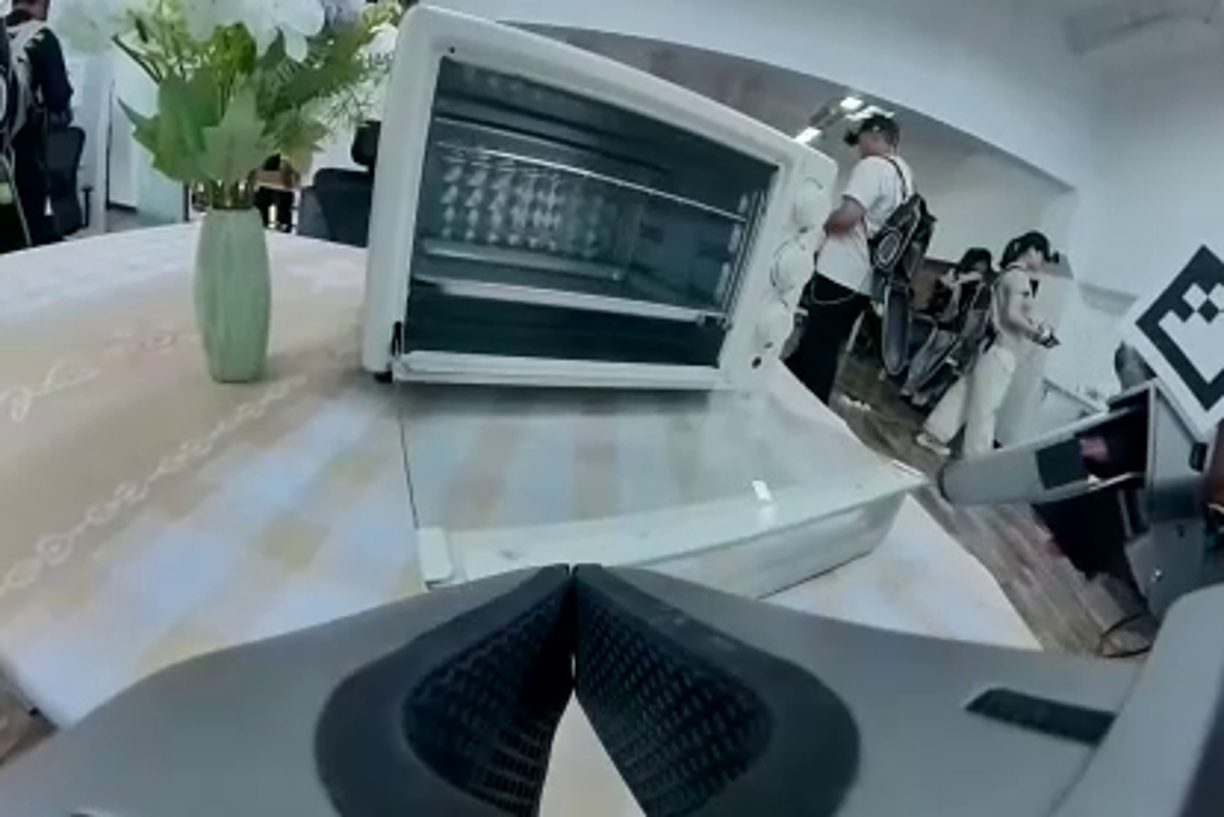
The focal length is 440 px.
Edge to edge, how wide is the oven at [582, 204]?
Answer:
11 inches.
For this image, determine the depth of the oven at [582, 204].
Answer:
14 inches.
